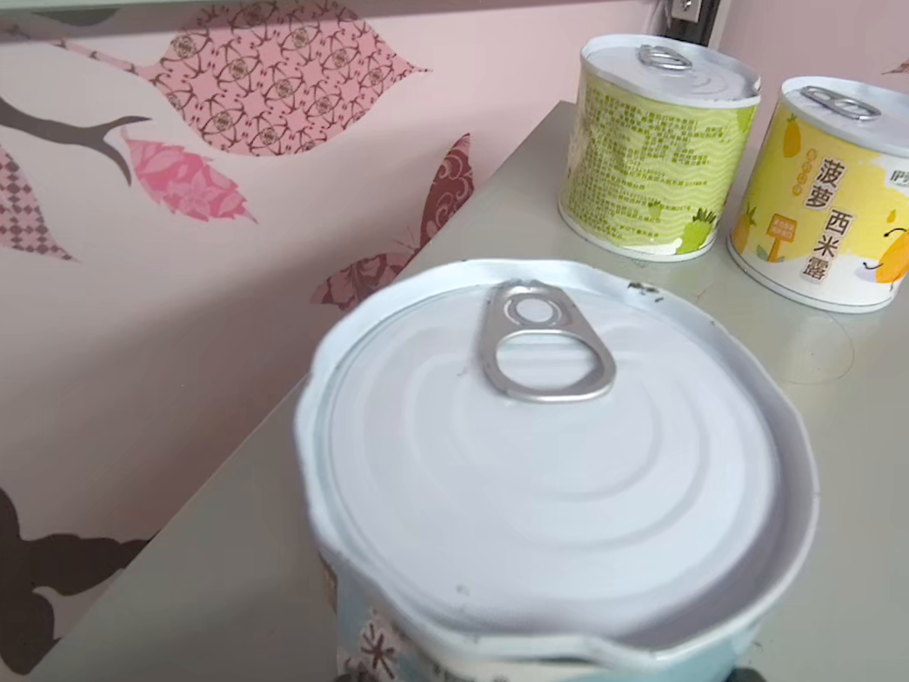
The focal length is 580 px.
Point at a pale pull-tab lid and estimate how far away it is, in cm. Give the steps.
Pixel: (528, 308)
Endpoints: (479, 341), (601, 341)
Apparent size = 601 − 479 = 122 px
Physical size ≈ 2.3 cm
Depth = focal length × physical size ÷ apparent size = 580 × 2.3 ÷ 122 = 10.9 cm
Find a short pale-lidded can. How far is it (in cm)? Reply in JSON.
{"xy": [865, 159], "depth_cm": 20.3}
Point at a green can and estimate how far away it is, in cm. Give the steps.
Pixel: (667, 98)
Endpoints: (574, 129), (737, 169)
Apparent size = √((737 − 574)² + (169 − 129)²) = 168 px
Physical size ≈ 6.6 cm
Depth = focal length × physical size ÷ apparent size = 580 × 6.6 ÷ 168 = 22.8 cm
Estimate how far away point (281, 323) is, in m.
0.43
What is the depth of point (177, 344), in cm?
38.4
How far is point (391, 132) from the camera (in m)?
0.42
